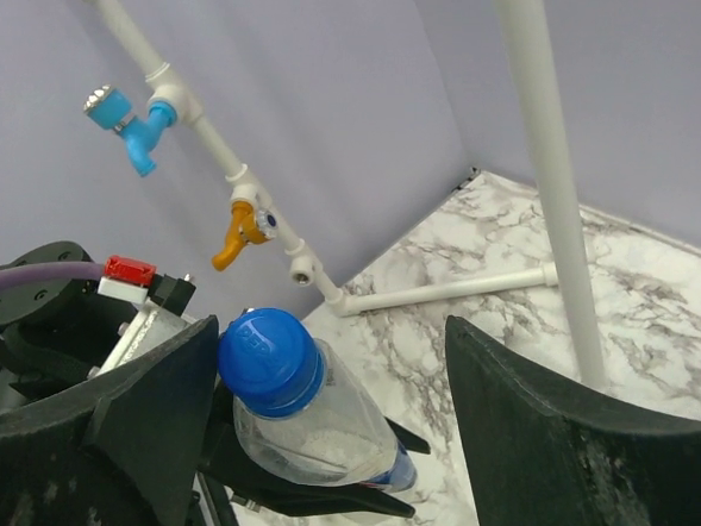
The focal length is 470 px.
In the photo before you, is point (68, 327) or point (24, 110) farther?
point (24, 110)

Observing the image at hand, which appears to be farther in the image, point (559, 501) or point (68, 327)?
point (68, 327)

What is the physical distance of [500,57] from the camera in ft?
2.27

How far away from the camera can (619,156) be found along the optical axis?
645mm

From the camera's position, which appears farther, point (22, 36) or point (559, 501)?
point (22, 36)

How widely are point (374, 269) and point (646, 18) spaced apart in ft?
1.76

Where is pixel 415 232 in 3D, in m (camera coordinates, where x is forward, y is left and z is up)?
(0.888, -0.124, 0.057)

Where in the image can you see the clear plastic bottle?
(324, 437)

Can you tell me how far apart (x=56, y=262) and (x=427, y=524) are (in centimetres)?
49.4

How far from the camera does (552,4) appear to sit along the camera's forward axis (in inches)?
22.43

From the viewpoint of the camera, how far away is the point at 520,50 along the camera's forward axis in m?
0.26

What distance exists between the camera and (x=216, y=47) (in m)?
0.63

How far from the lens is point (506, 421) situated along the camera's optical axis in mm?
88

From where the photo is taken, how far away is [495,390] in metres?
0.09

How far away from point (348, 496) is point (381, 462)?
60mm

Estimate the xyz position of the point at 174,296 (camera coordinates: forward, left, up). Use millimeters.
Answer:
(190, 72, -14)

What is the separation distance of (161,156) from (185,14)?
7.32 inches

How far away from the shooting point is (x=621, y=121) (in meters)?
0.60
